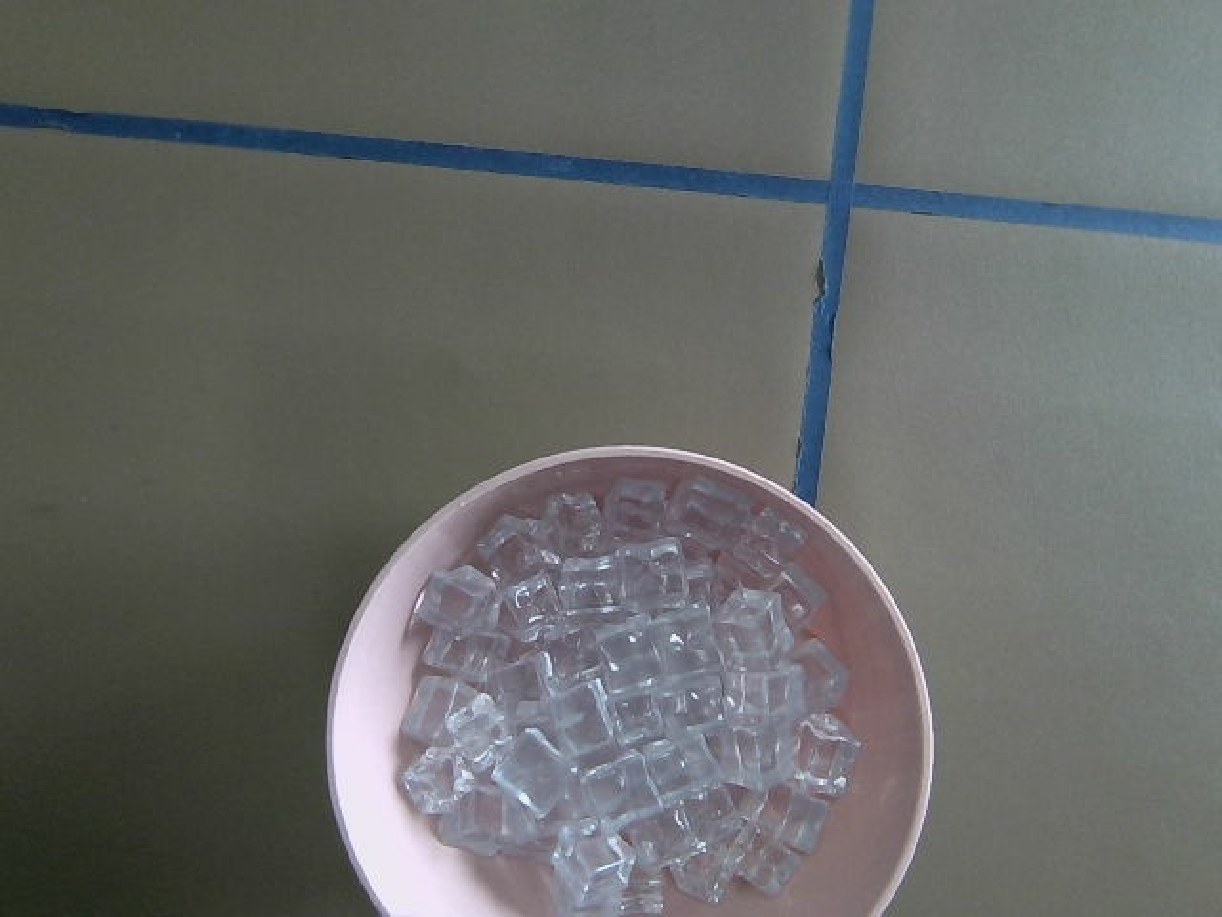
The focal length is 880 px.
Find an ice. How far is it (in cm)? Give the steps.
Position in the image: (461, 597)
Endpoints: (424, 587), (496, 609)
Apparent size = sqrt((496 - 424)^2 + (609 - 587)^2) = 75 px
Physical size: about 2.9 cm
Distance = focal length * physical size / apparent size = 880 * 2.9 / 75 = 34.0 cm
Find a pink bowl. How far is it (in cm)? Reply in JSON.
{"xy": [413, 877], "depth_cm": 32.0}
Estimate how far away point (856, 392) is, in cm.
38.6
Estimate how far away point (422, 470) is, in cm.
39.2
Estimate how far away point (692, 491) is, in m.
0.322
